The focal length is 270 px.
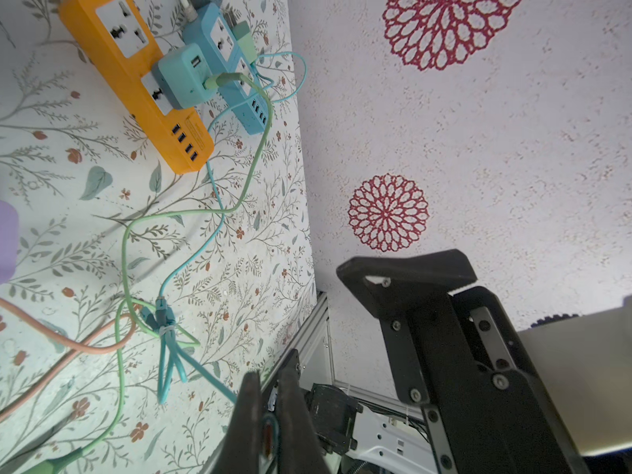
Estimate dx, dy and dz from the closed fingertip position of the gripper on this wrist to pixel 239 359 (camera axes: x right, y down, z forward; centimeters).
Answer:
(-10.4, 12.5, 29.8)

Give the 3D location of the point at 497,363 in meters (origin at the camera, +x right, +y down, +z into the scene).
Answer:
(0.087, 0.058, 0.145)

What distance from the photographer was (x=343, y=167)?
2.130 feet

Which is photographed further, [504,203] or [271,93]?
[504,203]

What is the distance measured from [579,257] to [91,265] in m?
0.73

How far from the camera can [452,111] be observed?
545 mm

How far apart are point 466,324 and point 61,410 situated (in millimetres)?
296

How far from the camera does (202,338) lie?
0.32 m

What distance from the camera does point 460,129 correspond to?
54.9 cm

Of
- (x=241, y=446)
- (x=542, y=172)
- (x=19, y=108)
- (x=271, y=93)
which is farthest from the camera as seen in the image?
(x=542, y=172)

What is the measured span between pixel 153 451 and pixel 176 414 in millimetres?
36

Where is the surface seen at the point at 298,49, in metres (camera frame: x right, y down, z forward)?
(-0.045, -0.404, 0.608)

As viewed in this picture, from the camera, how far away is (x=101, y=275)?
0.686ft

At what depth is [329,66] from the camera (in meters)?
0.60

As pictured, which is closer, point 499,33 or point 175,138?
point 175,138

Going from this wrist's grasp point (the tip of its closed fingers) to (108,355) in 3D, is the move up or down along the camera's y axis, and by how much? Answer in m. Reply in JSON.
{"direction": "down", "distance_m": 0.052}

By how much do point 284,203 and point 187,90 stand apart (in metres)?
0.30

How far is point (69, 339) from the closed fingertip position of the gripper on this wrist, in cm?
19.9

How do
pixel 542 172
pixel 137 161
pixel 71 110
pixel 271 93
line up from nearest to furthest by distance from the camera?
pixel 71 110 → pixel 137 161 → pixel 271 93 → pixel 542 172

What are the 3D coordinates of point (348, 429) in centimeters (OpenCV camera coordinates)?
(4.6, 27.8, 42.3)

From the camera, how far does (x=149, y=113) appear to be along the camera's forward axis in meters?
0.22

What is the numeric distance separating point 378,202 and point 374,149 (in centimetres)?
11.3

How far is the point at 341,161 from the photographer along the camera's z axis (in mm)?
648

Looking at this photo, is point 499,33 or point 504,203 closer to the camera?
point 499,33

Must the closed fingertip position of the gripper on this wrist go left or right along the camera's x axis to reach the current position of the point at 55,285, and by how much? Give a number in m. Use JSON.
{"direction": "left", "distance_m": 0.188}

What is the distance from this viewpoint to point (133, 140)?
0.762 ft

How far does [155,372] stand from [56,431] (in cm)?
8.8
